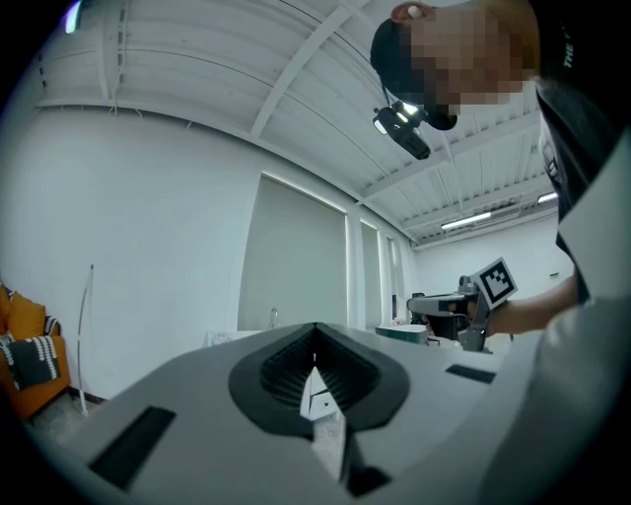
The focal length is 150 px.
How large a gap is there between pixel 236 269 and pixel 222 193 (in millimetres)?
705

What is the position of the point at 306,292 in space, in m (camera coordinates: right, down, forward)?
(-0.113, 0.485, 1.739)

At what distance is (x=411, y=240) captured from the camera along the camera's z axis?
4.219m

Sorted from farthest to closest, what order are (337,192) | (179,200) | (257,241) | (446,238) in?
(446,238)
(337,192)
(257,241)
(179,200)

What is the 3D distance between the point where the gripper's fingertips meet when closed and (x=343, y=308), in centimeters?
215.5

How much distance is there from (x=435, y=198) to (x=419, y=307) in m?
3.289

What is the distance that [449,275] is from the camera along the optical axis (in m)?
3.453

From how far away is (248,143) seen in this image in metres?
1.432

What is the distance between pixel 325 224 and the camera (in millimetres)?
2175

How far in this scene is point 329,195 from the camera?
2169 mm

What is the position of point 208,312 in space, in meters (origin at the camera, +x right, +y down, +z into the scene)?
(-0.813, 0.459, 0.945)

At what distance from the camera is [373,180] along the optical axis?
7.110 feet

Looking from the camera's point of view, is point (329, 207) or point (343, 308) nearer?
point (343, 308)

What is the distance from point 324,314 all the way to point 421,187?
2.619 metres

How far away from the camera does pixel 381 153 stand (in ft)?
5.406

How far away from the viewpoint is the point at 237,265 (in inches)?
45.81

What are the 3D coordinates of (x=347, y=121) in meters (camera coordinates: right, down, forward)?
(0.343, -1.399, 1.281)

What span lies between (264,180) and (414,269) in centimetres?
448.9

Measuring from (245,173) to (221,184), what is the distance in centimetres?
30.7

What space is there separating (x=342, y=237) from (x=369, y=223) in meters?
0.874

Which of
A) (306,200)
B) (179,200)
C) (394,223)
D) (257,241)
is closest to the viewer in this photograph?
(179,200)

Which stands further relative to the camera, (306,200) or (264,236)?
(306,200)

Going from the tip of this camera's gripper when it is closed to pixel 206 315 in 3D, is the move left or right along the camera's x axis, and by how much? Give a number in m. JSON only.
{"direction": "left", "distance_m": 0.832}

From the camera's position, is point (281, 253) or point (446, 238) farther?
point (446, 238)

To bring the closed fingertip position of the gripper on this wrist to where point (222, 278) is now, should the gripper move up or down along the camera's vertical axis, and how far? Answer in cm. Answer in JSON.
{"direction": "down", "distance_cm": 16.0}

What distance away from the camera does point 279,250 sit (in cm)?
163.5

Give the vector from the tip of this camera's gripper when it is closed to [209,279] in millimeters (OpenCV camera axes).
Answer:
(-828, 161, 892)
